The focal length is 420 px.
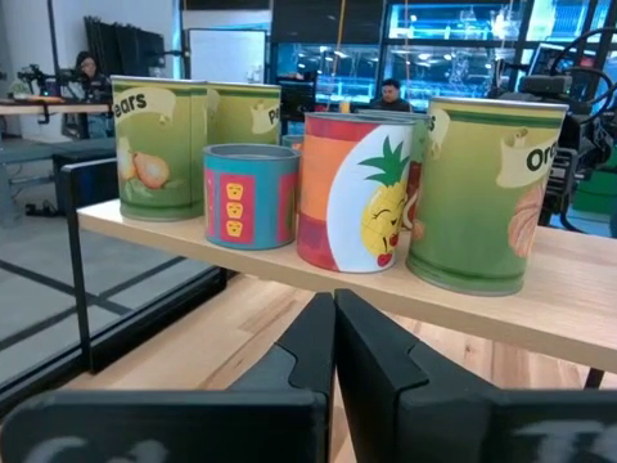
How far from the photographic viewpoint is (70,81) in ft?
11.30

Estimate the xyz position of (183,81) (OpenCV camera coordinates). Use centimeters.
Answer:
(-8.9, -10.6, 29.1)

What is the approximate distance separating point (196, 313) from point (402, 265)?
0.30 m

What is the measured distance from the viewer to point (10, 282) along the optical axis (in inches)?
84.03

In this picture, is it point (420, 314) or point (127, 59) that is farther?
point (127, 59)

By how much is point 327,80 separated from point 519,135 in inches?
180.01

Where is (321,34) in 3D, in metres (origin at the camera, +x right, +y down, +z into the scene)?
(0.140, -2.094, 4.423)

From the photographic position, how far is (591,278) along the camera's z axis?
0.27 metres

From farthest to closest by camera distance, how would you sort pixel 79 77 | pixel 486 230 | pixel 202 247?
pixel 79 77 > pixel 202 247 > pixel 486 230

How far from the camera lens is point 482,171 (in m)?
0.21

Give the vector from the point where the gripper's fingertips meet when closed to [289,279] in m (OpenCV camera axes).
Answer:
(-0.017, 0.009, 0.142)

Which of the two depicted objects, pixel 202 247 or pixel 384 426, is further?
pixel 202 247

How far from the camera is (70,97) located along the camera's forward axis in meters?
3.40

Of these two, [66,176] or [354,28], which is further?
[354,28]

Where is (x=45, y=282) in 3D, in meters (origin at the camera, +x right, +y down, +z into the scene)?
(-1.416, 0.273, 2.170)

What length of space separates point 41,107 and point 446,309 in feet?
10.80

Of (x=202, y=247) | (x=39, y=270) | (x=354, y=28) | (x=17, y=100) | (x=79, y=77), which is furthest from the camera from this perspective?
(x=354, y=28)

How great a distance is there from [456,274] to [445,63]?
4356 mm

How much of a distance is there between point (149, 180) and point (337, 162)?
148mm

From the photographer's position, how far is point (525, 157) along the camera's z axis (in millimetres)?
210

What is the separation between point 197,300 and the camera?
1.624ft

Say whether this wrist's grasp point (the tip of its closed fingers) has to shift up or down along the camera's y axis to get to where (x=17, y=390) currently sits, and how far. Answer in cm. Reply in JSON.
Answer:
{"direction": "down", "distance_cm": 10.5}

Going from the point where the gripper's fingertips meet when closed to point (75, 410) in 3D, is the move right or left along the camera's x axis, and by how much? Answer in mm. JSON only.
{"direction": "left", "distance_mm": 26}

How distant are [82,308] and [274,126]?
226 millimetres

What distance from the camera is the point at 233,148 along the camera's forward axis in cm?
29.6

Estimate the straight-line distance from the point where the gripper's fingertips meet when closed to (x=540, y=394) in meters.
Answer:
0.07

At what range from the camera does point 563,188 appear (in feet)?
1.67
